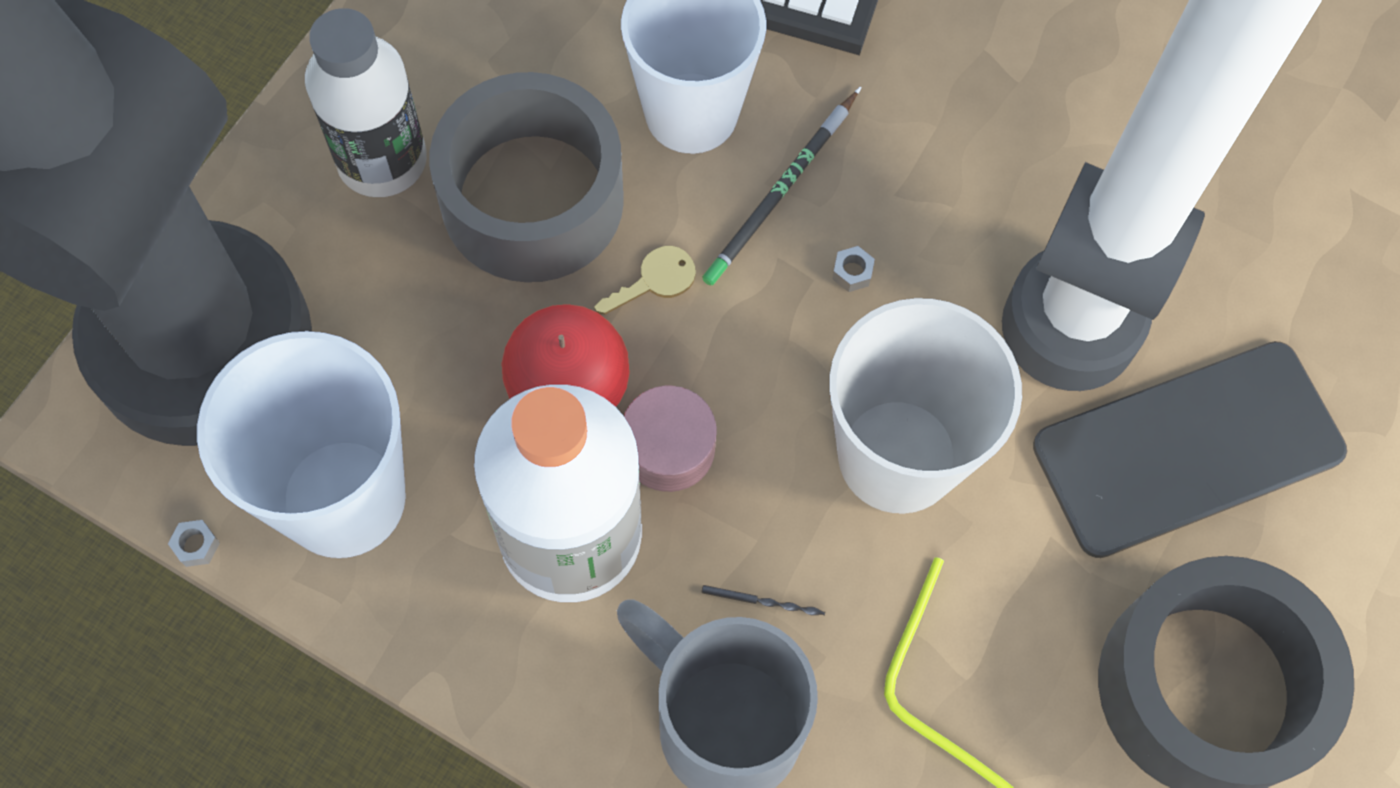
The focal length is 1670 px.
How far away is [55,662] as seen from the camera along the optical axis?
1.475 meters

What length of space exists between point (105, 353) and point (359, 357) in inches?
6.11

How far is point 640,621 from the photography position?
0.725 m

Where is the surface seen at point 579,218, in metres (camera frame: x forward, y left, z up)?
(0.821, 0.059, 0.087)

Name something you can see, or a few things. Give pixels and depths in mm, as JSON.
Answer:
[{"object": "nut", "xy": [858, 259], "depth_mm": 863}, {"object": "phone", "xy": [1188, 448], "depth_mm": 826}]

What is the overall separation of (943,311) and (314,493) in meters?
0.316

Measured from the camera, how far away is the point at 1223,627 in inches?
31.60

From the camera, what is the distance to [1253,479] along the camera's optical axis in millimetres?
821

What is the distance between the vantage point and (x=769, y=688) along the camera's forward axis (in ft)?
2.572

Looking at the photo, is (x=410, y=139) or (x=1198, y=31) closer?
(x=1198, y=31)

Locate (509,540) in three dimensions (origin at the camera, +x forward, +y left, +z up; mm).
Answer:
(727, 83, -64)

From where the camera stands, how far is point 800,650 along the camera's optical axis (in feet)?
2.324

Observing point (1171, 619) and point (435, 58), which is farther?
point (435, 58)

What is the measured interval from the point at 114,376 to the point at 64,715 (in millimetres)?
770

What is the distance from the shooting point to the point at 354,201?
0.876 m

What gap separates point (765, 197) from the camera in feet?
2.869

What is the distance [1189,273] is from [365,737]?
34.69 inches

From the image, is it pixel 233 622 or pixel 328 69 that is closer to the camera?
pixel 328 69
